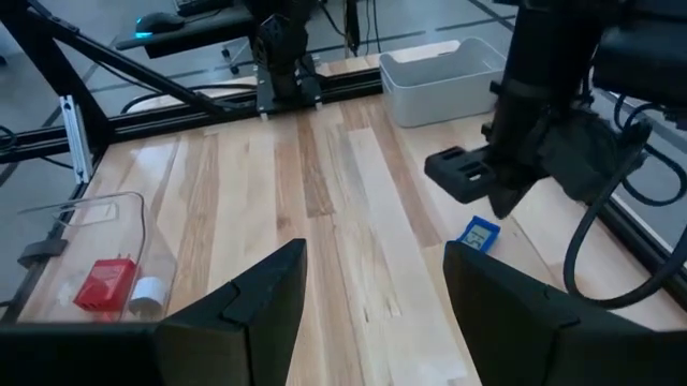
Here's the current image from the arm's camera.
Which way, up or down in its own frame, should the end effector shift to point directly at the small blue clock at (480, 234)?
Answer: down
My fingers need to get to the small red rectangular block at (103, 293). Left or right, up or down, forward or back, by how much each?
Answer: 11.2 inches left; 7.3 inches down; 9.1 inches forward
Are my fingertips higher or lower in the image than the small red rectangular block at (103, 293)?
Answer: higher
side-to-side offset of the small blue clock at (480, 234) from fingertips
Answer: 6.0 inches right
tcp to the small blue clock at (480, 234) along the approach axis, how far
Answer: 11.1 inches
